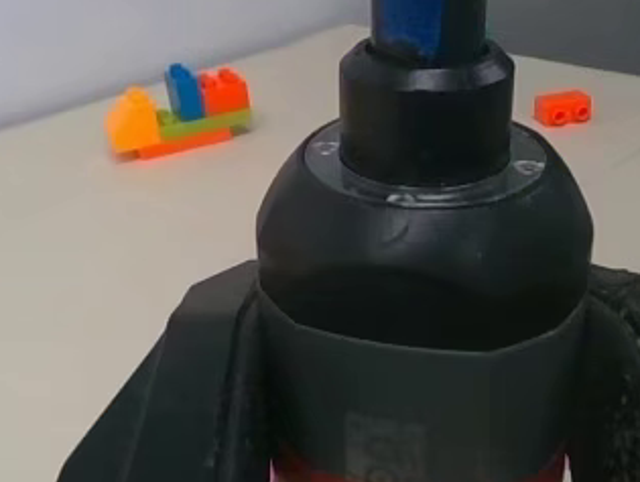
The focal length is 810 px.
[request] Which is further off, the spot at (557,387) or the spot at (155,179)?
[reply] The spot at (155,179)
[request] What's the depth of the spot at (439,155) in this frame? A rough figure will do.
[reply] 7 cm
[request] Distance of the spot at (439,155) relative to the spot at (238,458)? A rough figure will do.
[reply] 3 cm
